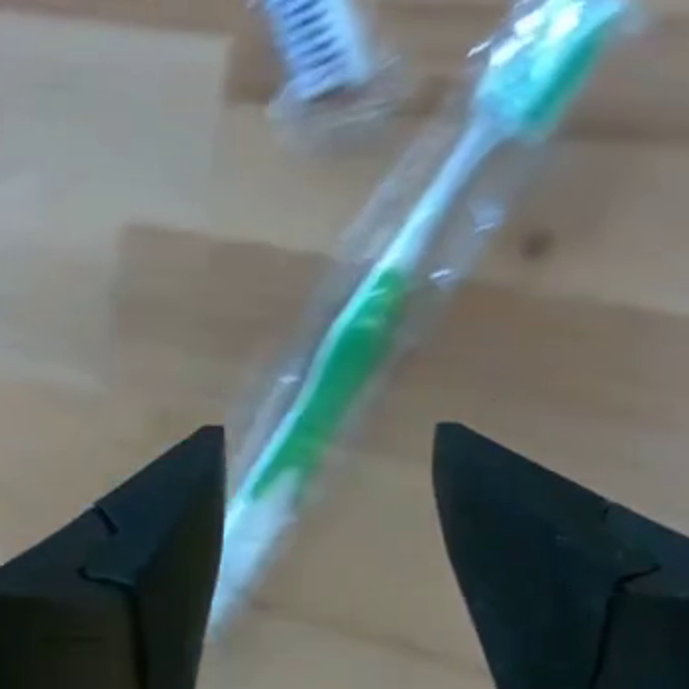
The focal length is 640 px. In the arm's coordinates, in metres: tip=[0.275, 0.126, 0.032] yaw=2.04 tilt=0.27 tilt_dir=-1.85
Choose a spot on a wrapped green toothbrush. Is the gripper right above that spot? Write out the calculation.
Wrapped green toothbrush: at (344, 373)
Spot straight below the gripper: (363, 397)
Error right in the picture ≈ -0.005 m
Error up in the picture ≈ 0.006 m
Picture right, in the arm's axes = (cos(yaw), sin(yaw)) = (cos(2.04), sin(2.04)) = (-0.452, 0.892)
Picture up, in the arm's axes = (-sin(yaw), cos(yaw)) = (-0.892, -0.452)
Move = error right × picture right + error up × picture up = -0.005 × (-0.452, 0.892) + 0.006 × (-0.892, -0.452) = (-0.003, -0.007) m
Target = tip + move = (0.275, 0.126) + (-0.003, -0.007) = (0.272, 0.119) m
Distance to move = √((-0.003)² + (-0.007)²) = 0.008 m
Lined up (within 0.02 m)? 0.008 < 0.02, so yes
